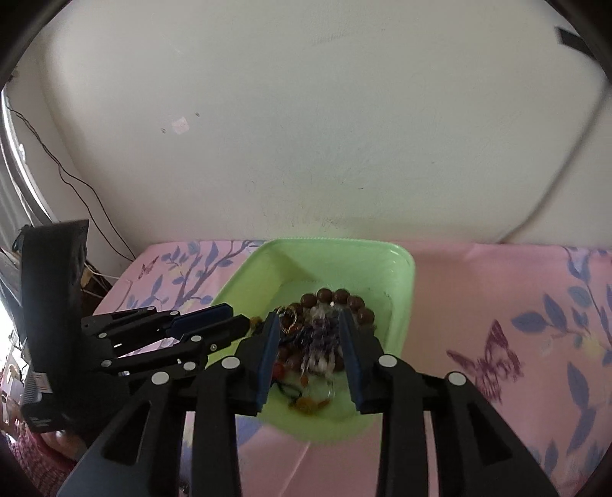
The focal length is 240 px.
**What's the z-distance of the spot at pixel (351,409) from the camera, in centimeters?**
15.2 centimeters

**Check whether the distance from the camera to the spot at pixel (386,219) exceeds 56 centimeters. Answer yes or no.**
no

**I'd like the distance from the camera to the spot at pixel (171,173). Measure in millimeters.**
305 millimeters

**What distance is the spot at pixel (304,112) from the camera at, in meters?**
0.181 meters

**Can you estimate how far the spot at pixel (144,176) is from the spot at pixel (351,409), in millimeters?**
461 millimeters

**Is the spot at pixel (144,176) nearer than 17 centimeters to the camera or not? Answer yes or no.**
no

